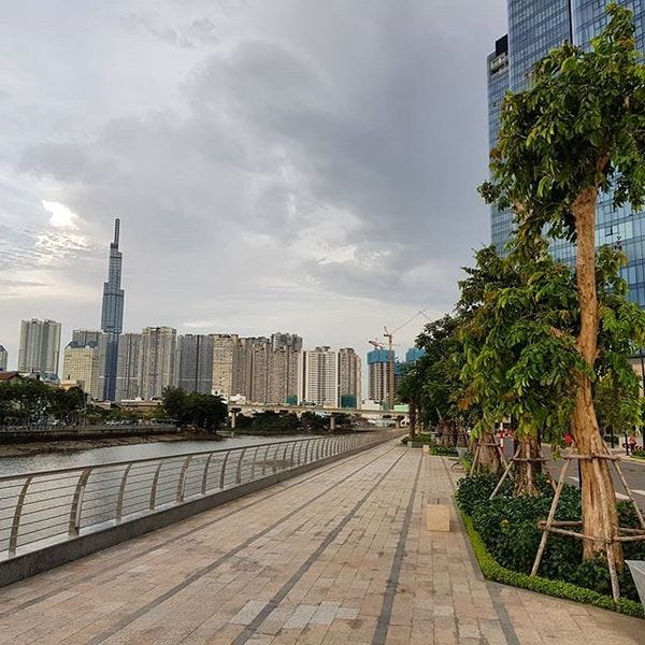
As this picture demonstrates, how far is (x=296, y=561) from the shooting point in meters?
7.41

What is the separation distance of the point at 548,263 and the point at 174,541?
6569mm

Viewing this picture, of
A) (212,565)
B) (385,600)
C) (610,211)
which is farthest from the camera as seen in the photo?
(610,211)

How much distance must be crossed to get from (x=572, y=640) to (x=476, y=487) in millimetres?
7317

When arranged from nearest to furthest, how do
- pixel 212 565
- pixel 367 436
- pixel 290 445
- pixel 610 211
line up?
1. pixel 212 565
2. pixel 290 445
3. pixel 367 436
4. pixel 610 211

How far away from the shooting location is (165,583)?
20.7 feet

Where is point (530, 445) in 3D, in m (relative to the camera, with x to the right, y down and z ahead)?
(3.86, 2.29, 10.69)

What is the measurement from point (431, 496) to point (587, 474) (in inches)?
333

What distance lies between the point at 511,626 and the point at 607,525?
5.71ft

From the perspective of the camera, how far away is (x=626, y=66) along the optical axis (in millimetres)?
6273

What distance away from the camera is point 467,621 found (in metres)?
5.40

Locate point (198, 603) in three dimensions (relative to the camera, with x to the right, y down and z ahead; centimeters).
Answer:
(-123, 277, 568)

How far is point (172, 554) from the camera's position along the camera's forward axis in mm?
7598

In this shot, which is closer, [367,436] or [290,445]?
[290,445]

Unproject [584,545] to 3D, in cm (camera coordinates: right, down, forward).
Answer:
(302, 257, 664)

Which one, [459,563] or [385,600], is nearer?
[385,600]

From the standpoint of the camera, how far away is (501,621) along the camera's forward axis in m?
5.42

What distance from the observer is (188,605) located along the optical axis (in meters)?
5.62

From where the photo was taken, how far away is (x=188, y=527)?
30.7ft

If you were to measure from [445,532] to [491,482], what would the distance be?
3.68m

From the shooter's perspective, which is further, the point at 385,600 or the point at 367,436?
the point at 367,436

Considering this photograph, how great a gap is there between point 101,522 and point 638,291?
58.1 m

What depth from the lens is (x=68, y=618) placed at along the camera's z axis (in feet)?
17.1
